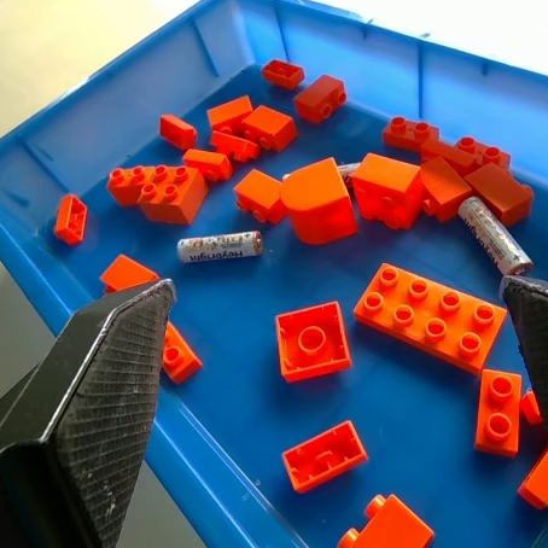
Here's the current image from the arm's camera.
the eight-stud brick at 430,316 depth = 20.1 cm
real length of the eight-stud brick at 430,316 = 5.7 cm
